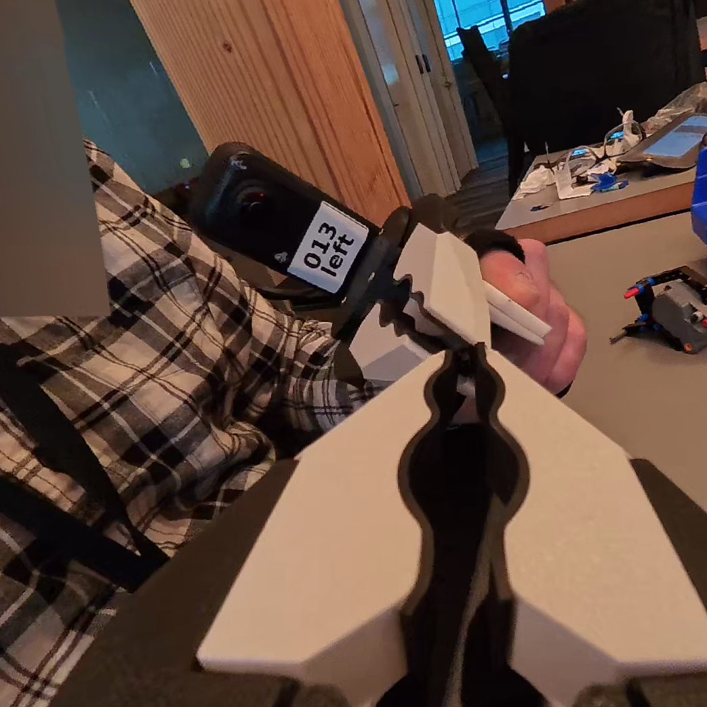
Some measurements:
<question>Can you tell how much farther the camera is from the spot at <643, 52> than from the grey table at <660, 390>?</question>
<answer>60.7 cm</answer>
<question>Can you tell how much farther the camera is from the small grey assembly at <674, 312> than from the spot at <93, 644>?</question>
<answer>31.0 cm</answer>
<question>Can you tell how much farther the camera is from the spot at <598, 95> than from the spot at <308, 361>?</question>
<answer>57.5 cm</answer>
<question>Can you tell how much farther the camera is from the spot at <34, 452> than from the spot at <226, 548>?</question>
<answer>19.6 cm</answer>
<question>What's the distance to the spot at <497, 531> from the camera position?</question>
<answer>31.3 cm</answer>
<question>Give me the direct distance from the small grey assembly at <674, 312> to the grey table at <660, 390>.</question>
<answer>6.4 cm</answer>
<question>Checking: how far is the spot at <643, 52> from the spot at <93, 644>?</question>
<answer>121.1 cm</answer>
